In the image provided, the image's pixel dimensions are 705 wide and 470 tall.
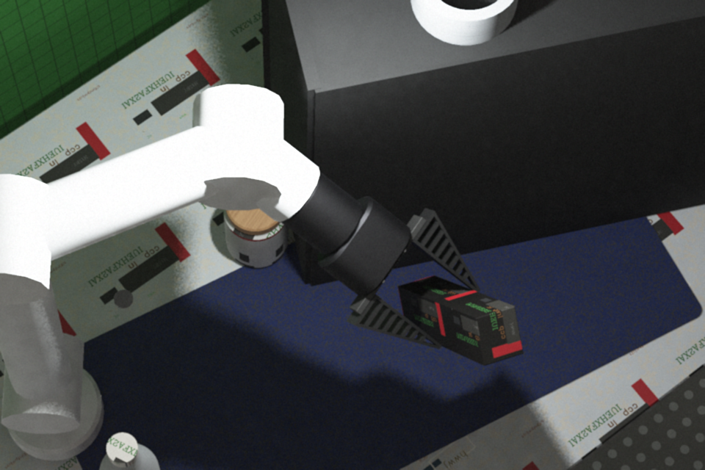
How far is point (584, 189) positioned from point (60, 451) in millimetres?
621

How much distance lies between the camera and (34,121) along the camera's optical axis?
2310mm

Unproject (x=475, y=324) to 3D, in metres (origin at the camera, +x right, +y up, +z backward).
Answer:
(0.109, -0.080, -1.793)

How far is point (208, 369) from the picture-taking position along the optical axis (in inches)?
86.93

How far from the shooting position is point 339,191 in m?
1.803

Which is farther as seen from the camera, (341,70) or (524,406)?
(524,406)

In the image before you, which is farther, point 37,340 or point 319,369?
point 319,369

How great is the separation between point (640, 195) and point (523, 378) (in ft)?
0.782

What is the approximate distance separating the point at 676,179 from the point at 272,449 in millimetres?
526

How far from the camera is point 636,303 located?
7.376 feet

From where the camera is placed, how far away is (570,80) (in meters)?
1.876

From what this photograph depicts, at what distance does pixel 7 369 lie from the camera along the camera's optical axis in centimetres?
198.3

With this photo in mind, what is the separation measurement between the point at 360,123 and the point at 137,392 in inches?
19.59

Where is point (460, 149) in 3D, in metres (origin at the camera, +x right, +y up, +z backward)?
(0.105, 0.083, -1.971)

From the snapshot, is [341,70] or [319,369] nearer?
[341,70]

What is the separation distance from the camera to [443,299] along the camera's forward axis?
6.142ft

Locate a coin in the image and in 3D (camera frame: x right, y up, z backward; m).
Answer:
[123, 299], at (-0.253, -0.071, -2.235)

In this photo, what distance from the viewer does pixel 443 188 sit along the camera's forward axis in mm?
2058
